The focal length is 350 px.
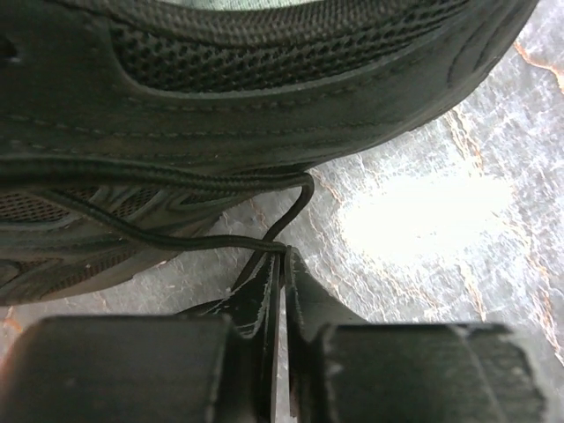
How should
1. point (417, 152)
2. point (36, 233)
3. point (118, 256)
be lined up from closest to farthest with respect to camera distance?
point (36, 233)
point (118, 256)
point (417, 152)

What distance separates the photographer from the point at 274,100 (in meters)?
0.064

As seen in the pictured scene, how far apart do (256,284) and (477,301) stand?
4.48 inches

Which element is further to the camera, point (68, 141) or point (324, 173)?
point (324, 173)

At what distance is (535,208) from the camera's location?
0.492 ft

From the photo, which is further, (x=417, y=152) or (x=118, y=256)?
(x=417, y=152)

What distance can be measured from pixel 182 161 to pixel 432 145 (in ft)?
0.375

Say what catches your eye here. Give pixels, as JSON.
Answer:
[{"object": "thin black lace", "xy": [211, 239]}]

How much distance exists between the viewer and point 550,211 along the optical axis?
15.0 centimetres

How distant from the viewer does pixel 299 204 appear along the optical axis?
14.8 cm

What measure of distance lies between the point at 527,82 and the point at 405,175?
0.062 m

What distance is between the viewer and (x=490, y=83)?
5.61 inches

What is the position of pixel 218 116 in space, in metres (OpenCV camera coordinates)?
(-0.013, -0.018, 0.065)

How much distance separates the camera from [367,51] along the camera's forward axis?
0.197ft

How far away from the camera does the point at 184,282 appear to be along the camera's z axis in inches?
6.52

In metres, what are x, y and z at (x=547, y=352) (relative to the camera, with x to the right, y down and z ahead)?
(0.122, 0.065, 0.161)

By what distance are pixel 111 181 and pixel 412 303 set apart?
0.141 m

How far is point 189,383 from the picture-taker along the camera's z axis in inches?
1.18
